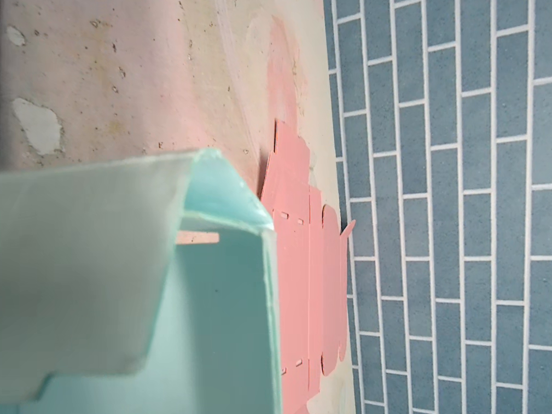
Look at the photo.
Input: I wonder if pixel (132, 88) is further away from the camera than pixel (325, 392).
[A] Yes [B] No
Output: [B] No
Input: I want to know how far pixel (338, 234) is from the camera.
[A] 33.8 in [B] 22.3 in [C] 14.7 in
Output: [B] 22.3 in
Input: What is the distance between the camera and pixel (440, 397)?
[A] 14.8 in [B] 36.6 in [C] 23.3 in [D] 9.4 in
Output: [C] 23.3 in
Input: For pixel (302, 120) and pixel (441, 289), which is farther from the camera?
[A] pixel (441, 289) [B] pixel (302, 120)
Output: [A] pixel (441, 289)
